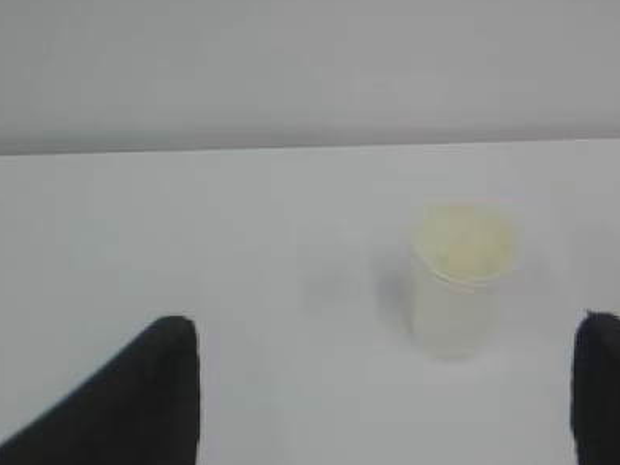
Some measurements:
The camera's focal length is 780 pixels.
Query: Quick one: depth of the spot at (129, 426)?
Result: 3.8 in
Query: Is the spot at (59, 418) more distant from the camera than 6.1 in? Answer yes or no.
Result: no
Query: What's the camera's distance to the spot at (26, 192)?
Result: 24.9 in
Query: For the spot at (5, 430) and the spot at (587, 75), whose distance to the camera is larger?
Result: the spot at (587, 75)
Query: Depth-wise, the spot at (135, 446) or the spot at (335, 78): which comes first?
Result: the spot at (135, 446)
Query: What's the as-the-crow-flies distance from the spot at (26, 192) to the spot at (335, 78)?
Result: 10.4 in
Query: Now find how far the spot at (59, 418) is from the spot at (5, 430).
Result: 16.7 in
